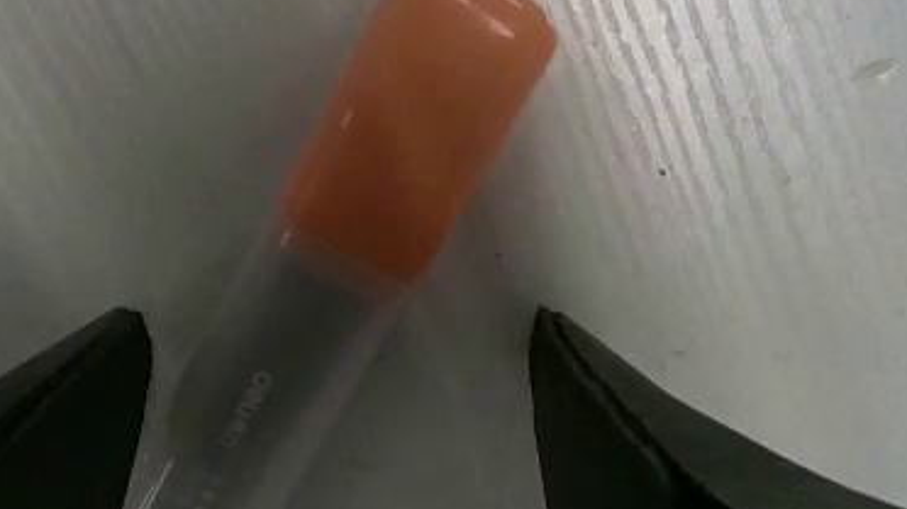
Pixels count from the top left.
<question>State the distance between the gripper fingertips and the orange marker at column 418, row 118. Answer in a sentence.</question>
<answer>The distance from the fingertips to the orange marker at column 418, row 118 is 1.6in.</answer>
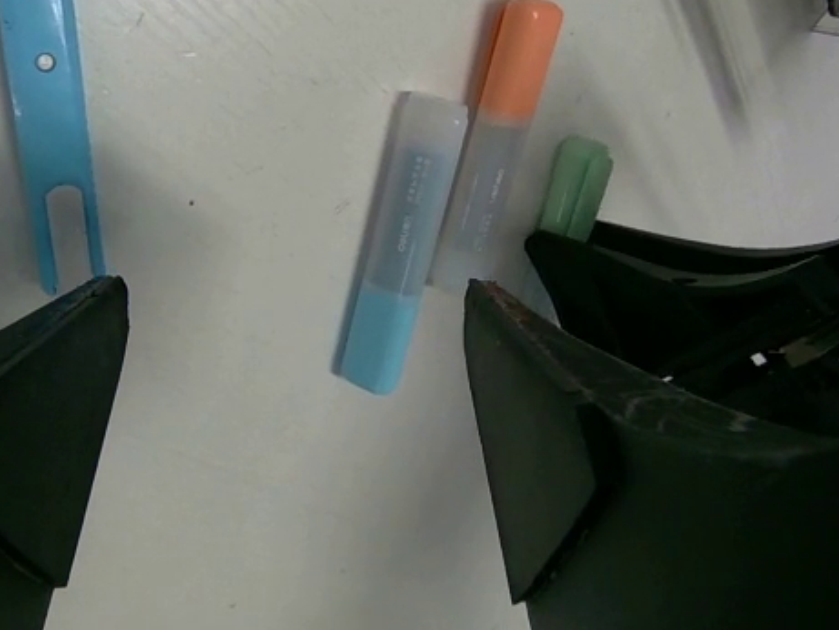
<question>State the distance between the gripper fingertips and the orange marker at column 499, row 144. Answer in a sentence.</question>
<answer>The distance from the fingertips to the orange marker at column 499, row 144 is 5.8in.</answer>
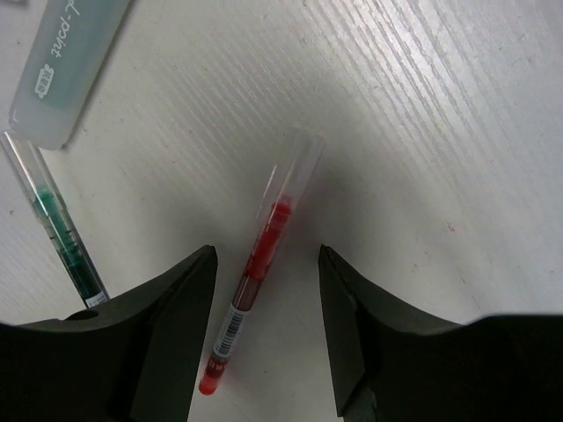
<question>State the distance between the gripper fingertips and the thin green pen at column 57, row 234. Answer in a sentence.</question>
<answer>The distance from the fingertips to the thin green pen at column 57, row 234 is 3.9in.</answer>
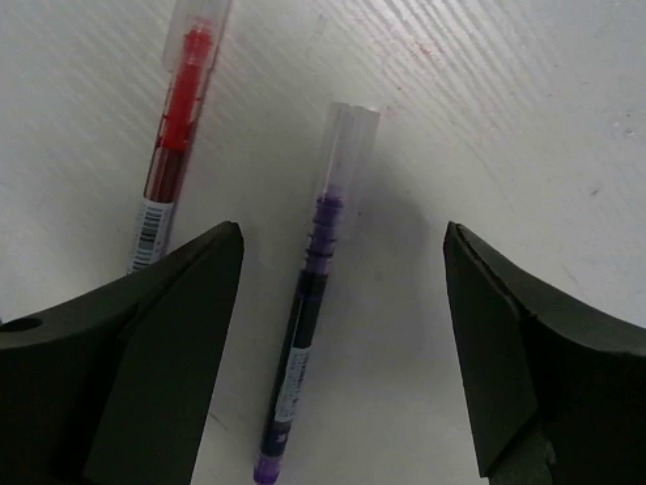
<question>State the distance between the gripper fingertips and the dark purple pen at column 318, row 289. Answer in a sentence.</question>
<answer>The distance from the fingertips to the dark purple pen at column 318, row 289 is 1.2in.</answer>
